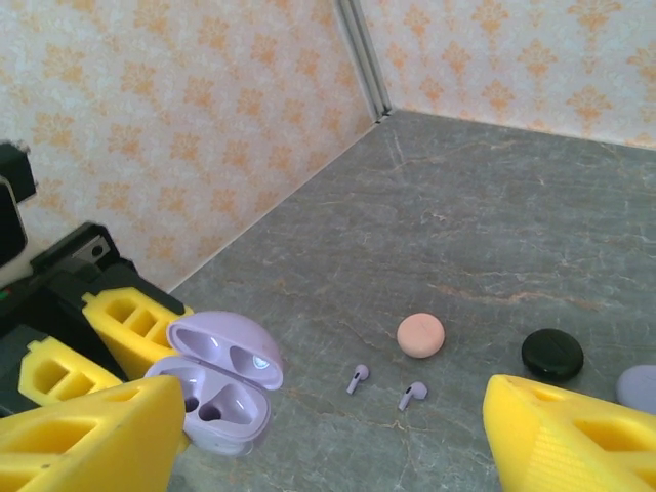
The lavender disc near (641, 390) and the surface at (317, 438): distance?
Answer: 282 millimeters
How long would a straight line from the pink disc near (420, 334) to the case near (220, 395) be?
Answer: 304 millimeters
Distance from camera: which is greater, the surface at (207, 88) or the lavender disc near (641, 390)?
Answer: the surface at (207, 88)
How much distance separates the camera from the case near (220, 395)?
Answer: 141 millimeters
Let me know whether the pink disc near (420, 334) is farther from the camera than 1000 millimeters.
Answer: nope
In this picture, how far from the camera is the surface at (393, 385)?
Answer: 406 millimeters
Estimate depth: the black disc near (551, 355).
Answer: 350 millimeters
